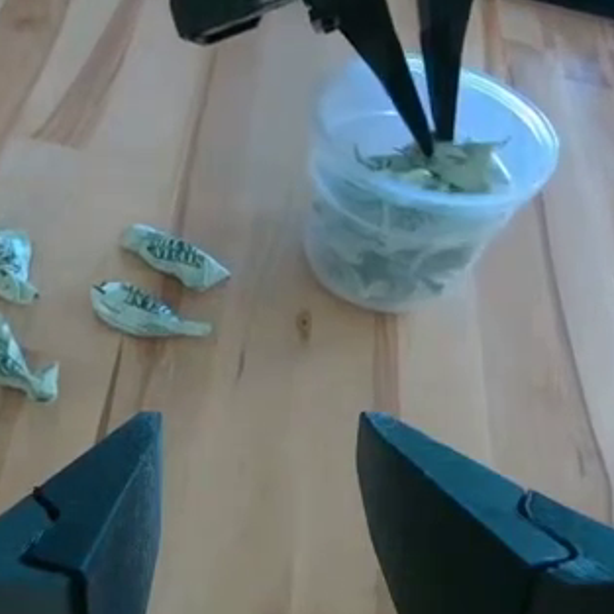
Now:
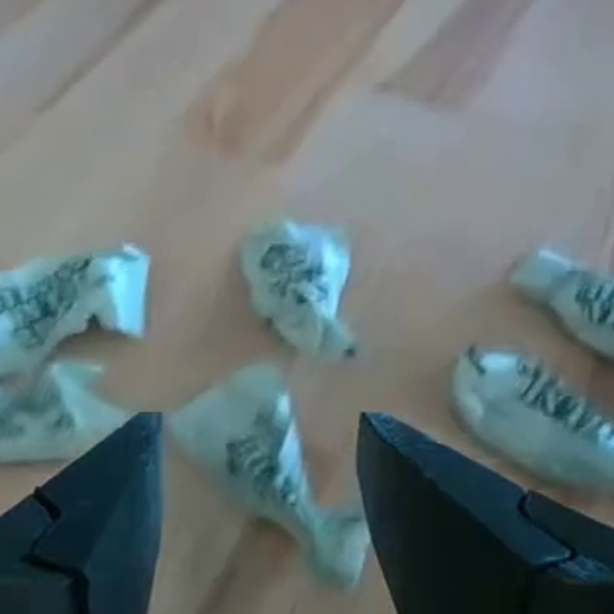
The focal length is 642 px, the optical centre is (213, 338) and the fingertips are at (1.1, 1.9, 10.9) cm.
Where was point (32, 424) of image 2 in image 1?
out of view
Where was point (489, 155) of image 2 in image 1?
[103, 172]
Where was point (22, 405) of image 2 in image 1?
out of view
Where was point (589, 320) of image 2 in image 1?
[155, 257]
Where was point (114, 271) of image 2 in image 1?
out of view
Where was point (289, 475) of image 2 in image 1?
[15, 360]
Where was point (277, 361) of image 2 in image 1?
out of view
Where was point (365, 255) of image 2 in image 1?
[39, 242]
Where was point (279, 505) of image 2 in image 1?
[15, 377]
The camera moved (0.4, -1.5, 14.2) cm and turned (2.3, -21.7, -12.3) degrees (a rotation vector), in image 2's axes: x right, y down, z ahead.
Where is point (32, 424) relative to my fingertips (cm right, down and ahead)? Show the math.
Same point in image 1: out of view, so can't triangulate
Depth ≈ 14.4 cm
Right of the camera = (x - centre x) · depth / focal length = (32 - 213) · 14.4 / 642 = -4.1 cm
Down from the camera = (y - centre y) · depth / focal length = (424 - 338) · 14.4 / 642 = 1.9 cm
From the fingertips = (right, down, depth) - fingertips = (-4.1, 1.9, 14.4) - (1.1, 1.9, 10.9) = (-5.2, 0.0, 3.5) cm
Would the fingertips close on that exact spot? no
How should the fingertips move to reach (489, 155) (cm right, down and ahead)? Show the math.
Same point in image 1: (103, 172)
Lens distortion: small
With the camera's turn undone = (103, 172) rotated by (-2.3, 21.7, 12.3) degrees = (383, 203)
Shift in x = 383 - 489 = -106 px
Pixels from centre = 383 - 213 = 170 px
Depth = (focal length · move right - pixels from centre · move ahead) / shift = (642 · 0.4 - 170 · 14.2) / (-106) = (256.8 - 2414) / (-106) = -2157.2 / (-106) = 20.4 cm
Right of the camera = (x - centre x) · depth / focal length = (489 - 213) · 20.4 / 642 = 8.8 cm
Down from the camera = (y - centre y) · depth / focal length = (155 - 338) · 20.4 / 642 = -5.8 cm
From the fingertips = (right, down, depth) - fingertips = (8.8, -5.8, 20.4) - (1.1, 1.9, 10.9) = (7.7, -7.7, 9.5) cm
Would the fingertips close on that exact spot? no
